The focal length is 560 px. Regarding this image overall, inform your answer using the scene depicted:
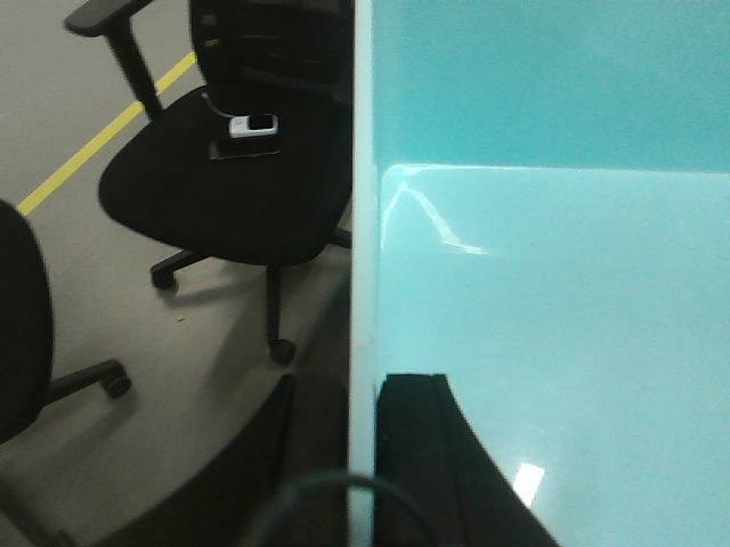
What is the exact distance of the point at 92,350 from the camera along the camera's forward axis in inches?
55.59

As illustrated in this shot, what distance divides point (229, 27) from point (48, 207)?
885 millimetres

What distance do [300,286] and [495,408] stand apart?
1296 mm

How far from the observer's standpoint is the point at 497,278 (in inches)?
8.60

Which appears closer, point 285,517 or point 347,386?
point 285,517

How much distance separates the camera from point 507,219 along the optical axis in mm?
223

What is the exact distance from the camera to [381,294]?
0.224m

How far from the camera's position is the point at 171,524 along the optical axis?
0.067 m

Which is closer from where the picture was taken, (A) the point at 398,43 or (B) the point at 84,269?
(A) the point at 398,43

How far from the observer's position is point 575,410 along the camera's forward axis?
0.204m

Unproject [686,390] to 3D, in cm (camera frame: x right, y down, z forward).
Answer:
(11.9, 5.1, 20.4)

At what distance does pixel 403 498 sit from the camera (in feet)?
0.250

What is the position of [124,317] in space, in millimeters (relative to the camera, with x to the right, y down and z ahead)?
(-587, 179, 1464)

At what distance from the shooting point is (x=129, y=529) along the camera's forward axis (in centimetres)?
6.7

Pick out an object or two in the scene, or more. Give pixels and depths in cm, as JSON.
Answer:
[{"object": "blue bin", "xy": [549, 285], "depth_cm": 21.3}]

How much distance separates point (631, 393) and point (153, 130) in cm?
114.4

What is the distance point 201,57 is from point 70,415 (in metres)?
0.875

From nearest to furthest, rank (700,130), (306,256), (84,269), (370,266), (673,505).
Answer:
(370,266) < (673,505) < (700,130) < (306,256) < (84,269)
